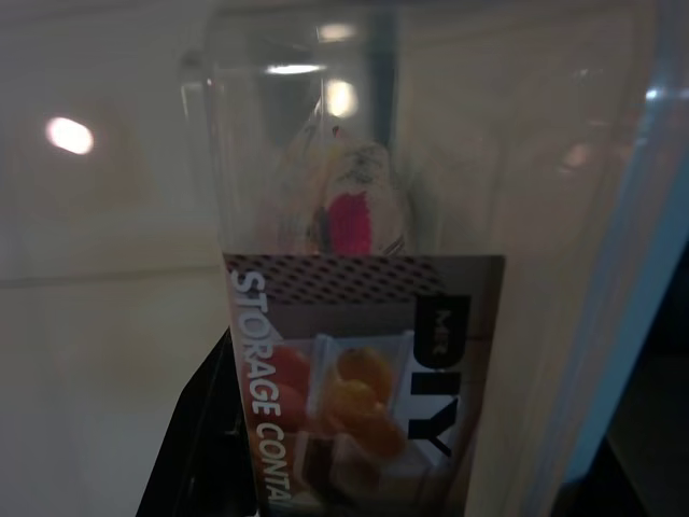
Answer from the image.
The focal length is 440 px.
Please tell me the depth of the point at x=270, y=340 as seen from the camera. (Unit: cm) It's about 6.2 centimeters away.
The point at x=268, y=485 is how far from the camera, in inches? About 2.5 inches.
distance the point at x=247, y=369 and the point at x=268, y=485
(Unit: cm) 1.8 centimeters or so.
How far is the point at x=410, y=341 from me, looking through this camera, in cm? That's 6.2 centimeters.
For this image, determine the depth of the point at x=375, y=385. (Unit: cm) Somewhere near 6.3 centimeters.
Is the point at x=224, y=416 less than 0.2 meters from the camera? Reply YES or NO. YES
